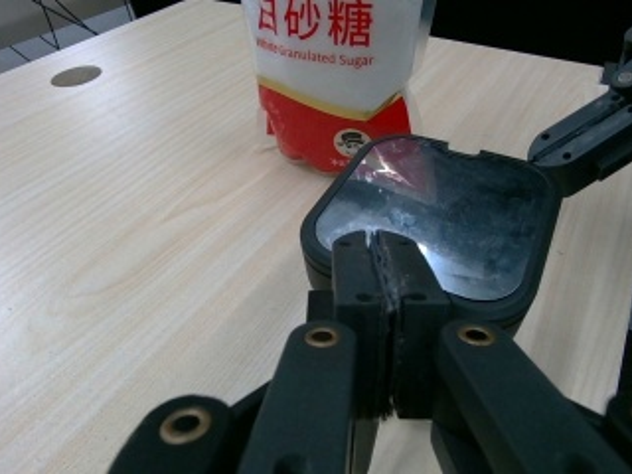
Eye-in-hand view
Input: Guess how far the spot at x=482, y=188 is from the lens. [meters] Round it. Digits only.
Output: 0.13
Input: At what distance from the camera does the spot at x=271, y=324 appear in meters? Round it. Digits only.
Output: 0.22
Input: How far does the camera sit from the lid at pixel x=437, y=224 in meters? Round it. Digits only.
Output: 0.12
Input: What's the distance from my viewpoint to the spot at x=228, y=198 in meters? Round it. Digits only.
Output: 0.29
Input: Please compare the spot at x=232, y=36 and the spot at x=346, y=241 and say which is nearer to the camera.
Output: spot at x=346, y=241
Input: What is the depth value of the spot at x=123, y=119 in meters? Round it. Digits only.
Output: 0.38
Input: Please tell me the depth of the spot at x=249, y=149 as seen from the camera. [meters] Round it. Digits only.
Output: 0.33
